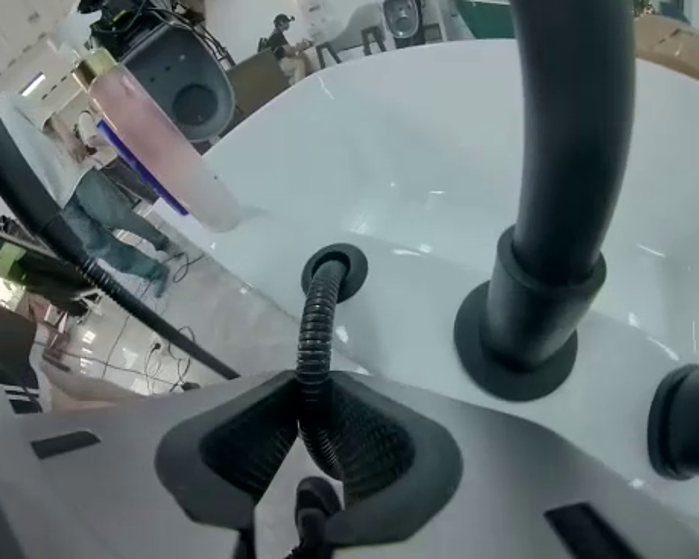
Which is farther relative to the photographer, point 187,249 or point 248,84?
point 187,249

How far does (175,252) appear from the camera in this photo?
1436 millimetres

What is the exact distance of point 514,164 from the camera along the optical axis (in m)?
0.51

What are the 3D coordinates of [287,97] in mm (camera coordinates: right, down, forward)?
(-175, -559, 577)

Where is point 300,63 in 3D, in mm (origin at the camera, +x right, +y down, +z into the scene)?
(-678, -3446, 2764)

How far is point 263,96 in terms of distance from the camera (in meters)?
1.04

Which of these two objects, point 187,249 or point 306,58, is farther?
point 306,58

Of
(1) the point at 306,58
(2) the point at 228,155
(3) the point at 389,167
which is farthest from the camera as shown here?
(1) the point at 306,58

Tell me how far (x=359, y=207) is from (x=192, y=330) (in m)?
0.99

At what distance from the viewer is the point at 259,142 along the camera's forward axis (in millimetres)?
553

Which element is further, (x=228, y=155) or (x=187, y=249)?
(x=187, y=249)

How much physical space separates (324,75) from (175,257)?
1.53m

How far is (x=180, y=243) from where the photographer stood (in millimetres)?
1490

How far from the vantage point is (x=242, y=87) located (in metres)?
0.92

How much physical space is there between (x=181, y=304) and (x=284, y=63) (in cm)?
387.7

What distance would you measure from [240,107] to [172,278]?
116.7cm

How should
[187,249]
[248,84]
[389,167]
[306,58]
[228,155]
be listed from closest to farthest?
[228,155], [389,167], [248,84], [187,249], [306,58]

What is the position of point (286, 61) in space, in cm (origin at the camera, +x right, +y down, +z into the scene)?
(-88.2, -342.2, 267.3)

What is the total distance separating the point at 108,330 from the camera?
127.9 centimetres

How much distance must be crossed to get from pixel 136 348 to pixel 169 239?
38.46 inches

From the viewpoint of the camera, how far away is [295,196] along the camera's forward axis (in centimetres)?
68.6

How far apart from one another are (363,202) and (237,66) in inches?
40.85

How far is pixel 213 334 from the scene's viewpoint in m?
0.94
